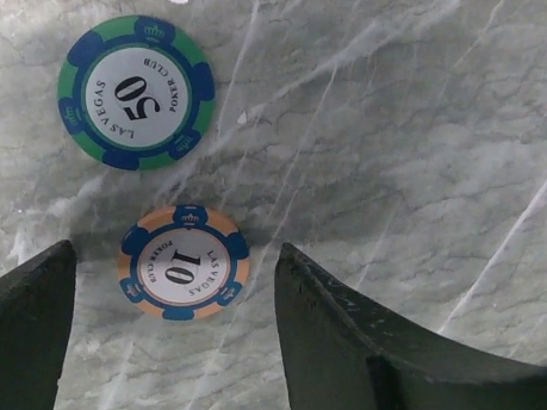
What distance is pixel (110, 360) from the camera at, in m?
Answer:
Looks like 0.168 m.
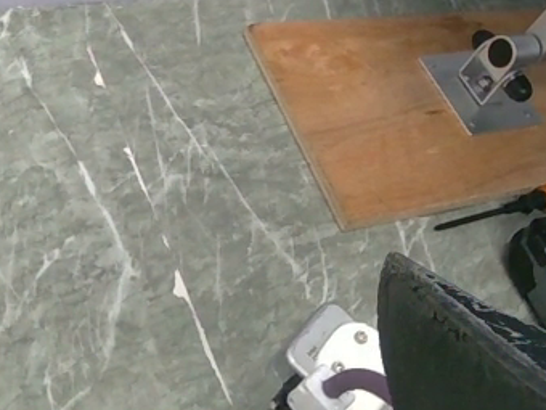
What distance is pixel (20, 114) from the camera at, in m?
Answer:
Looks like 0.516 m.
